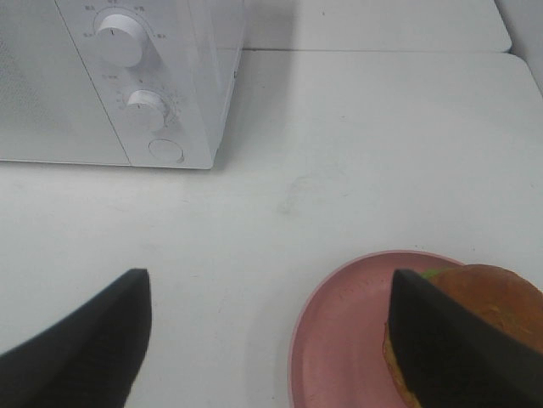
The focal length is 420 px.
[request] Which direction, left or right, aligns the end effector with the burger seen at <501, 293>?
[A] right [B] left
[reply] [A]
[request] How far is the round pink plate seen at <339, 332> from where the fingertips are?
[A] 133mm [B] 66mm [C] 542mm [D] 268mm
[reply] [D]
[request] Along the approach vector, what's the offset from the TCP to the burger seen at <501, 293>?
[A] 132mm [B] 278mm [C] 586mm
[reply] [A]
